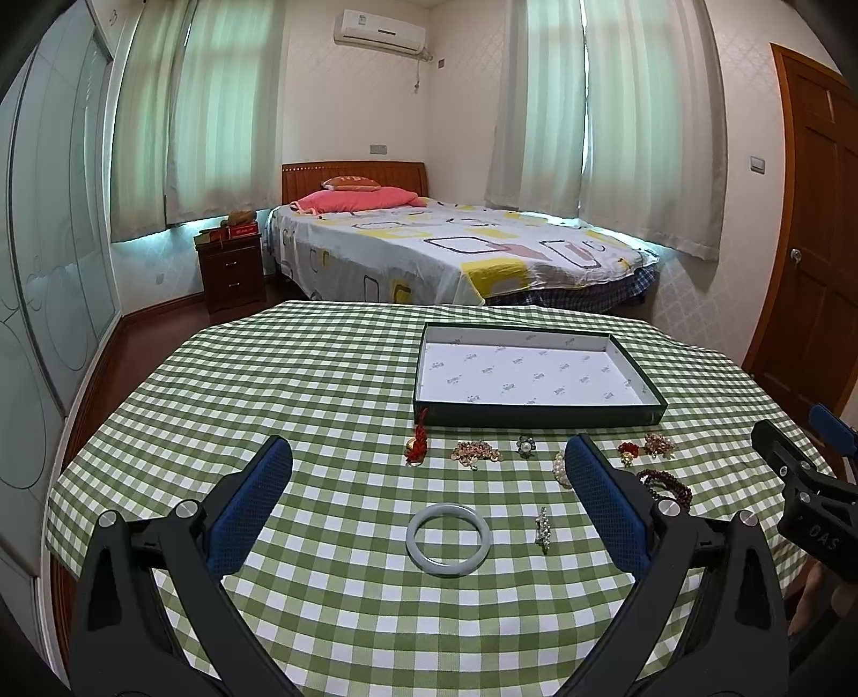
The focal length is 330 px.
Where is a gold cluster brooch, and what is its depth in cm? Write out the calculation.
Pixel: (476, 453)
Endpoints: (451, 455), (500, 455)
Size in pixels = 500 - 451 = 49 px
Actual size: about 5.1 cm
Distance = focal length * actual size / size in pixels = 330 * 5.1 / 49 = 34.3 cm
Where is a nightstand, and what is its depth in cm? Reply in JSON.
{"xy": [228, 268], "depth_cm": 184.6}
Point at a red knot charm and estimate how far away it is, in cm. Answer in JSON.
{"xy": [417, 448], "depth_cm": 32.5}
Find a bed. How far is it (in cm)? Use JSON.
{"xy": [456, 252], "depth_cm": 86.7}
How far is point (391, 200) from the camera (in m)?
2.21
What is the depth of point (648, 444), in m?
0.32
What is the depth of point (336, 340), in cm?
54.6
